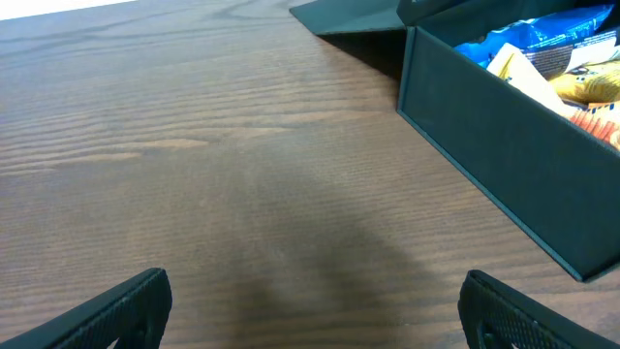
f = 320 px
Is the glossy blue snack packet at (554, 29) on the left or right of the gripper as seen in the photo? Answer: The glossy blue snack packet at (554, 29)? right.
Is the yellow wrapper at (588, 85) on the left or right of the gripper as seen in the photo? Answer: The yellow wrapper at (588, 85)? right.
What's the end-effector-frame vertical offset between the gripper's line and the yellow wrapper at (588, 85)? Answer: You need 2.8 cm up.
In the gripper's camera frame: up or down to point at the glossy blue snack packet at (554, 29)? Answer: Up, as the camera sees it.
